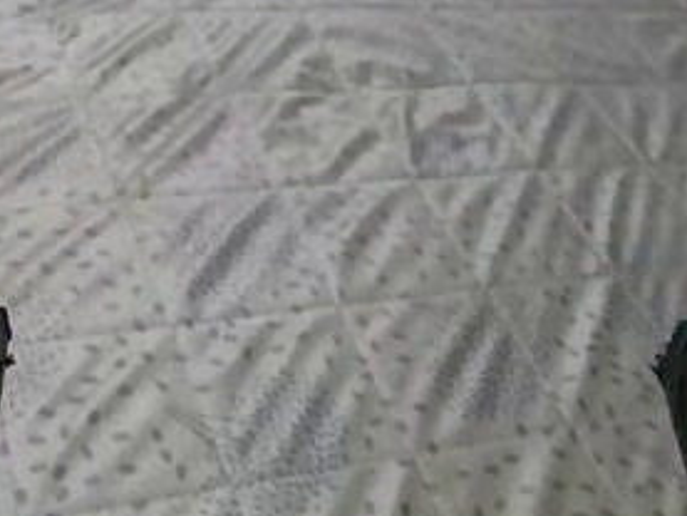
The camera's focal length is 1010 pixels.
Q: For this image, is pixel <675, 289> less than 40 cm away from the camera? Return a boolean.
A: False
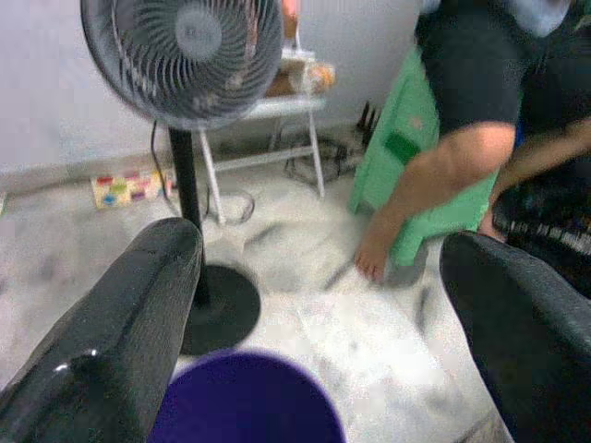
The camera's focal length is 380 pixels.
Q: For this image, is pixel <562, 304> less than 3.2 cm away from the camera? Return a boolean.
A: False
